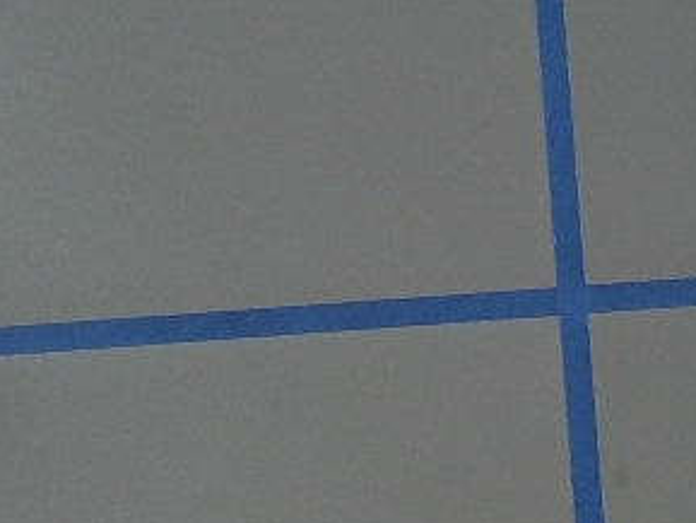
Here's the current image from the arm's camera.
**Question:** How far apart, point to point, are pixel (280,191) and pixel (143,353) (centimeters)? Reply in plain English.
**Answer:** Around 7.3 cm, point to point.

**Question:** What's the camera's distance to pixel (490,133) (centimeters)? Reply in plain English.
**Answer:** 39.6 cm or so.

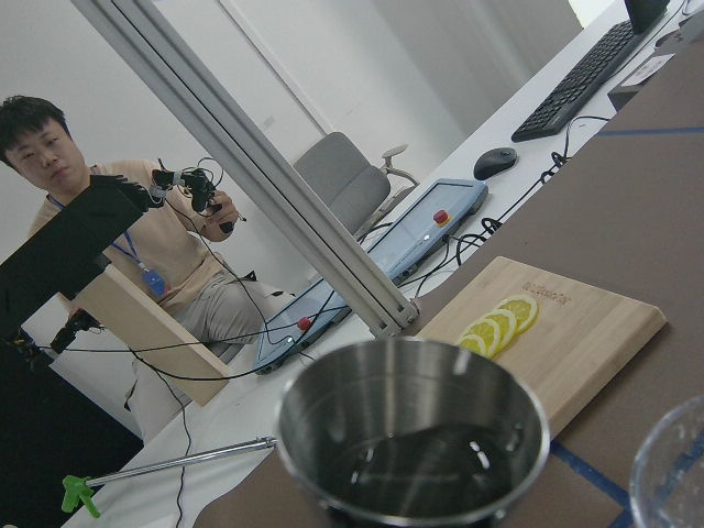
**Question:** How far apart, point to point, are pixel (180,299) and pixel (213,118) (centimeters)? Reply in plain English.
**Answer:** Around 117.8 cm, point to point.

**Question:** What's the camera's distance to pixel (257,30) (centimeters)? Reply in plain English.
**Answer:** 238.7 cm or so.

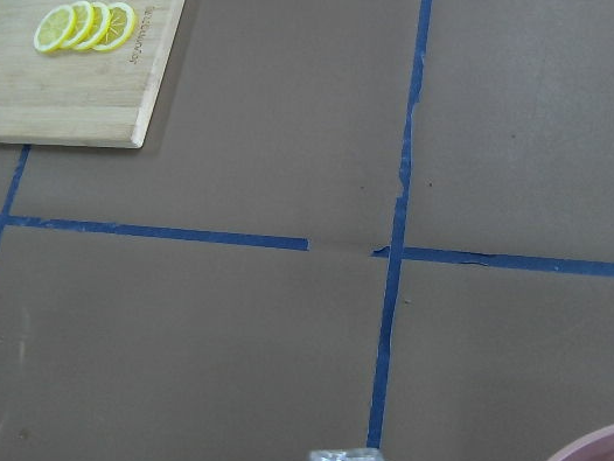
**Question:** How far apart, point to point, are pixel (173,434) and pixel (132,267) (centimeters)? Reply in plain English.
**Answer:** Around 14.8 cm, point to point.

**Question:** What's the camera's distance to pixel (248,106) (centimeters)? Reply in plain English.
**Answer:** 50.4 cm or so.

